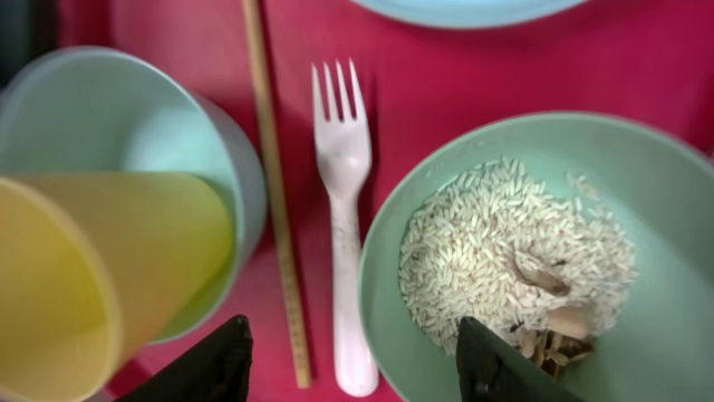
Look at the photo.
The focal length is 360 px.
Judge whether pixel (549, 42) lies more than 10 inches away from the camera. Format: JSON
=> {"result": false}
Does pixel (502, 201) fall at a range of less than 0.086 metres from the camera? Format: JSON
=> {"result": false}
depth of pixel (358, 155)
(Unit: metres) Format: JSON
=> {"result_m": 0.161}
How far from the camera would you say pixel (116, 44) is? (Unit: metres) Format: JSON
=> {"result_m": 0.182}
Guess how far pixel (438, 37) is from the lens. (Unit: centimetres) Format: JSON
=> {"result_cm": 15.0}
